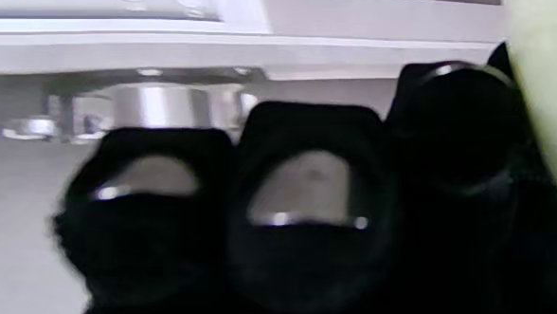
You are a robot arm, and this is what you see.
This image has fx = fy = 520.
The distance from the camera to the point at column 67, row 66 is 394 mm.
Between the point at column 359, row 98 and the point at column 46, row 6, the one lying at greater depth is the point at column 359, row 98.
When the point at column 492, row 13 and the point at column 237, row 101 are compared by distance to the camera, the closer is the point at column 237, row 101.
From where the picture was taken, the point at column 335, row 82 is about 464 mm away.
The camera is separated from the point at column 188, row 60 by 425 mm.
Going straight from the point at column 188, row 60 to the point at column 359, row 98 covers 153 mm.
